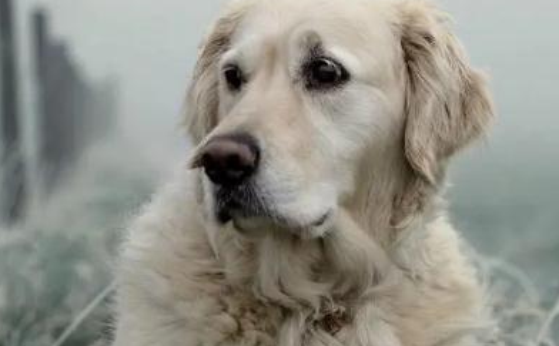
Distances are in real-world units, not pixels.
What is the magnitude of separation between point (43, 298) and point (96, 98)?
16.2 m

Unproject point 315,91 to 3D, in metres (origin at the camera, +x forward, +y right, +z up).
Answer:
(2.57, 0.08, 0.18)

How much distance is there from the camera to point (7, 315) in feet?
14.3

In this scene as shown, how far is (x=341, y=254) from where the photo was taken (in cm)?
254

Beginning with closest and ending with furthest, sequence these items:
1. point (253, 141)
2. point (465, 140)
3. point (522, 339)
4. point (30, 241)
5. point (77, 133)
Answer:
point (253, 141), point (465, 140), point (522, 339), point (30, 241), point (77, 133)

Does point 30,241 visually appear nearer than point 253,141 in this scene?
No

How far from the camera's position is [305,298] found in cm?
245

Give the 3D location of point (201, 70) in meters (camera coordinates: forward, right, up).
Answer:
(2.92, -0.20, 0.26)

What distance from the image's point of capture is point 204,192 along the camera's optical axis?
2.50 metres

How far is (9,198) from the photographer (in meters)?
7.56

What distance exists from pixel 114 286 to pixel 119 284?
0.42ft

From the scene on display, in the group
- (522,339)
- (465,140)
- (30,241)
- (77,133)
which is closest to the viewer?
(465,140)

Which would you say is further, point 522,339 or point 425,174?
point 522,339

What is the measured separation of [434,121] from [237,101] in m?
0.47

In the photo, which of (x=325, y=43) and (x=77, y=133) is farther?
(x=77, y=133)

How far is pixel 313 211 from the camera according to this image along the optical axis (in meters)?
2.43

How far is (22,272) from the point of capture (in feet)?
15.2

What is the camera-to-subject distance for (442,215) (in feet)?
9.13

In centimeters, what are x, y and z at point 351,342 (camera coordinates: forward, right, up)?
(246, 15, -37)

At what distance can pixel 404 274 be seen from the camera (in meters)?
2.60

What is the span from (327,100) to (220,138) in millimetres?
351

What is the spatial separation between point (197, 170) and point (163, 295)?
0.29 metres

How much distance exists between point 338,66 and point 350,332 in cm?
60
